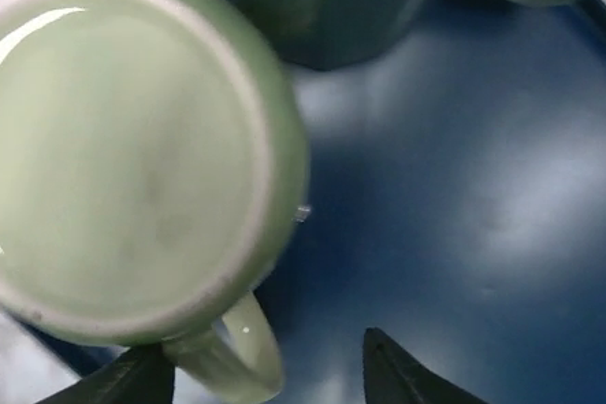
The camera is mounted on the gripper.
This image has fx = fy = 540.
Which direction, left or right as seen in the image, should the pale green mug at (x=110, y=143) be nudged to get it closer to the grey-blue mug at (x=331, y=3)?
right
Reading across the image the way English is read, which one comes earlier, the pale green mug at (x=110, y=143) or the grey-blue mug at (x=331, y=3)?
the pale green mug
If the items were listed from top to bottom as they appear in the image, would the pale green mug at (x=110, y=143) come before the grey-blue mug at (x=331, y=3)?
no
